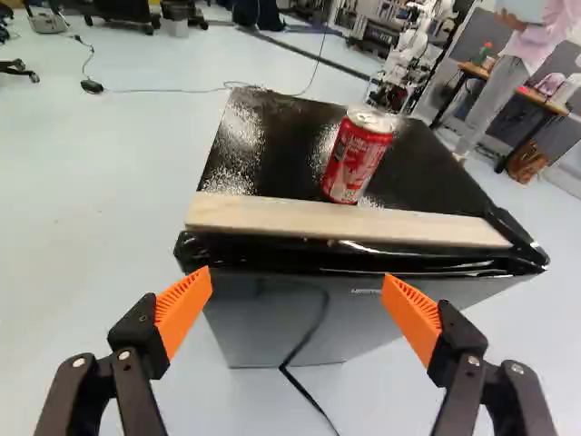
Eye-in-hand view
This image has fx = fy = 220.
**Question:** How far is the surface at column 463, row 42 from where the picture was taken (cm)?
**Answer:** 235.9

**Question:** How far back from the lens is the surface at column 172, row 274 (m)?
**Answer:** 0.966

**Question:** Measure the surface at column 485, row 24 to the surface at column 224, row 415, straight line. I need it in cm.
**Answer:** 384.9

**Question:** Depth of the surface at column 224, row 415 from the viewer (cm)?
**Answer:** 71.2

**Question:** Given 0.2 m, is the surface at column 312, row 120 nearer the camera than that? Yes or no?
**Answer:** No.

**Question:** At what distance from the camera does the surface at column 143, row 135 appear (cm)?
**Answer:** 154.6

